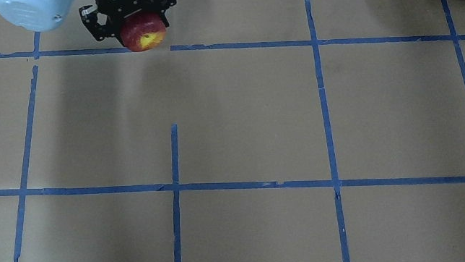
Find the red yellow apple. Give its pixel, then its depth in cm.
(143, 31), 77.3 cm
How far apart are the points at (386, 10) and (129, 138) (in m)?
0.504
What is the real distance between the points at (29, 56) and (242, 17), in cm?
38.7
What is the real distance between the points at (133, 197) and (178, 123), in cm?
13.8
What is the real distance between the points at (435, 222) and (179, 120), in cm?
40.8
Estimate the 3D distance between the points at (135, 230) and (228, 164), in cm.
17.5
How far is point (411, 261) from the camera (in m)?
0.724
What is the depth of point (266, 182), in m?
0.782
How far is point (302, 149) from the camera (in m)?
0.799
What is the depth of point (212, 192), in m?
0.778
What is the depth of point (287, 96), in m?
0.837
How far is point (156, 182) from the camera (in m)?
0.791
